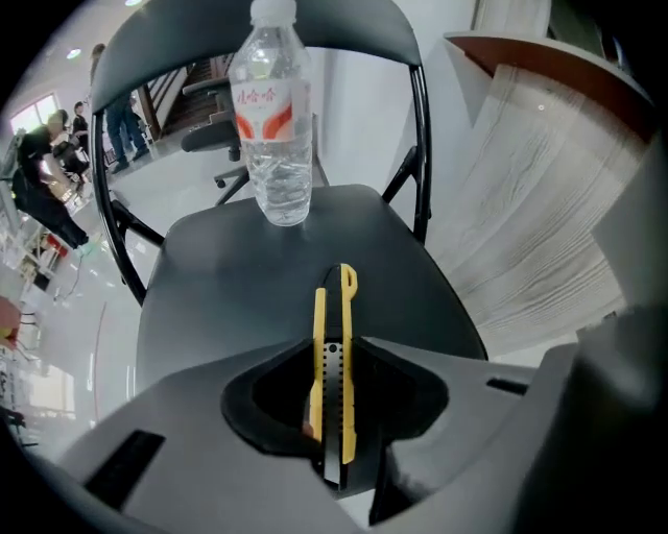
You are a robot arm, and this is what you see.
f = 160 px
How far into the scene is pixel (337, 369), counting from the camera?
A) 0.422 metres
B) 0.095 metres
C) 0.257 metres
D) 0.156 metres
B) 0.095 metres

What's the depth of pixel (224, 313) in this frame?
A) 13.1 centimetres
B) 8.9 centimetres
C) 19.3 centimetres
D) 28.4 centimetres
A) 13.1 centimetres

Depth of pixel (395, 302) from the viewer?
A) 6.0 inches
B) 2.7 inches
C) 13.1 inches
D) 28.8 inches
A) 6.0 inches

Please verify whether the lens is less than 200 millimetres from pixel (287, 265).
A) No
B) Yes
B) Yes

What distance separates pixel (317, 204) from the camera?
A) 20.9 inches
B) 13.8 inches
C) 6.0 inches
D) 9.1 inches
D) 9.1 inches

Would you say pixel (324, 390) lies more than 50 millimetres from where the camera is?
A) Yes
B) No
A) Yes

